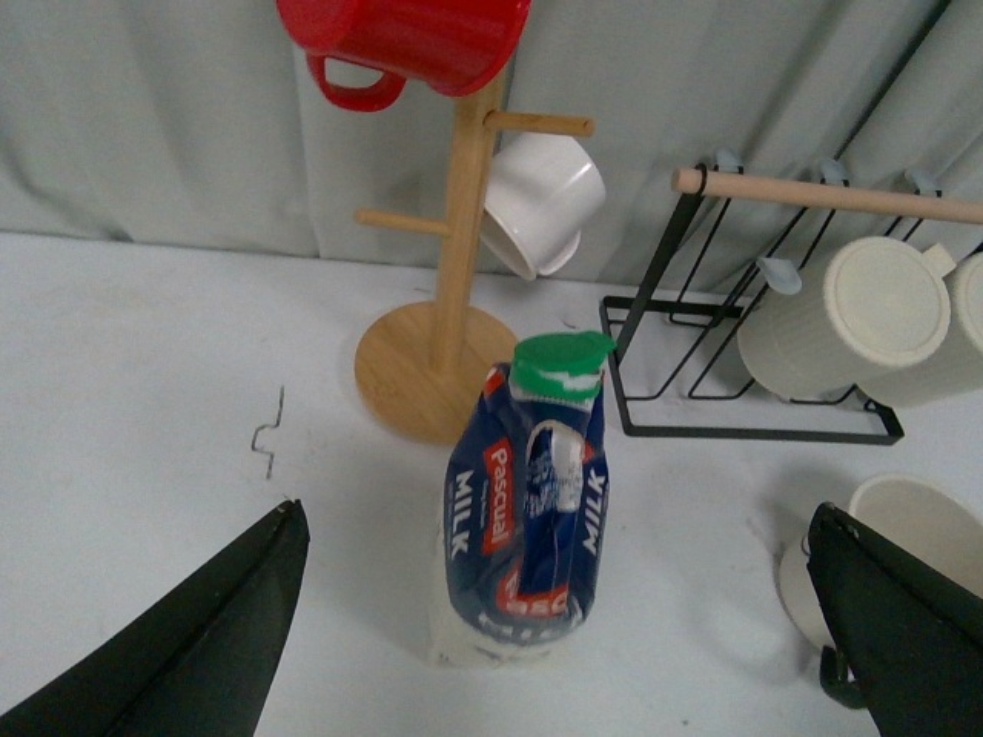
Operator: Which lies at a greater distance from the gripper's fingertips, the wooden mug tree or the green cap near column 555, row 364?
Options: the green cap | the wooden mug tree
Robot: the wooden mug tree
Operator: Is the small white cup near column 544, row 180 farther from the camera or closer to it than the green cap near column 555, row 364?
Options: farther | closer
Robot: farther
Operator: The small white cup doesn't move. Which direction in the frame, up or down, does the green cap near column 555, row 364 have to travel to reach it?
Options: up | down
Robot: up
